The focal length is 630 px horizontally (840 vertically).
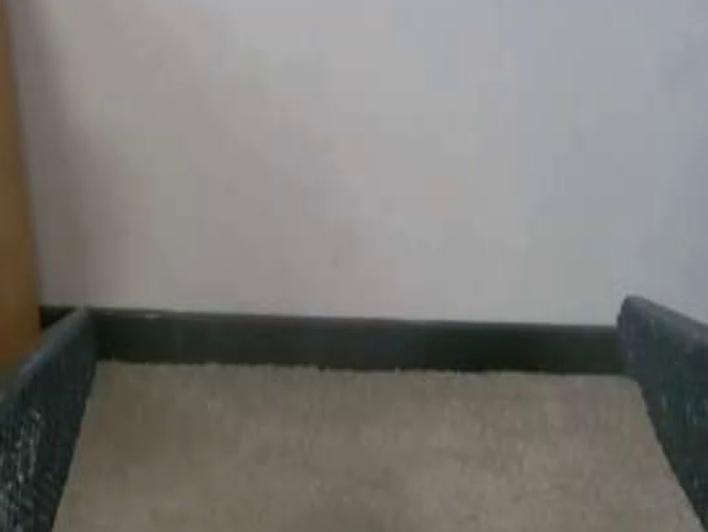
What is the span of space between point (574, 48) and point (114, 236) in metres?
0.50

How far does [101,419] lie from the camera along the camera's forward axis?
65.0 cm

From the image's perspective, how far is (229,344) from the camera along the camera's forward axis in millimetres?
730

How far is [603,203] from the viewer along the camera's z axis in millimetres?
731

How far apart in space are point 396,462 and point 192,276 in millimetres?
273

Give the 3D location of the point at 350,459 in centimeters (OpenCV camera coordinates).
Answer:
(-0.5, 15.1, 64.7)

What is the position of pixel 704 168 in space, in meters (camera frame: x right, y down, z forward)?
(0.385, -0.079, 0.729)

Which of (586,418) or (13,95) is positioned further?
(586,418)

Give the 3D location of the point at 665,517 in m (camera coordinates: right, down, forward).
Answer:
(0.313, 0.190, 0.648)

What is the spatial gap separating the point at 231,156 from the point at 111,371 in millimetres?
238

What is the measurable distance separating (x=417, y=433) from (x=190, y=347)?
10.69 inches

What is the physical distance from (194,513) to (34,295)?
10.55 inches

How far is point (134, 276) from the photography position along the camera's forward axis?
69.2cm

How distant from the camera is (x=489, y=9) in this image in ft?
2.08

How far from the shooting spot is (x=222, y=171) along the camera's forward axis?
66.2 centimetres

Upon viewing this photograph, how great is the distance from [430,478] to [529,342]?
8.30 inches

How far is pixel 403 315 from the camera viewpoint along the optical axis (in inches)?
29.63

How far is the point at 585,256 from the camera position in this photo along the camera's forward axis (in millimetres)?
754

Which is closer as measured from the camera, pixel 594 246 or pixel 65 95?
pixel 65 95

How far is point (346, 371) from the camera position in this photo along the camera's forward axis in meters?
0.75
